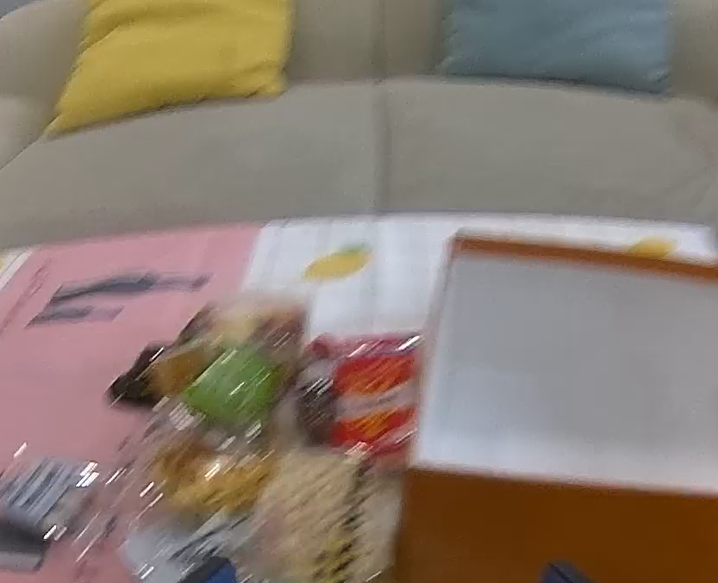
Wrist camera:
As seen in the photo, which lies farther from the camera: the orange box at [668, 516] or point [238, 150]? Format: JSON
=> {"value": "point [238, 150]"}
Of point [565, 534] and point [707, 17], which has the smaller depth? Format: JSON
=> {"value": "point [565, 534]"}
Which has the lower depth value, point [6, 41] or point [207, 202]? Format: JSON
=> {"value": "point [207, 202]"}
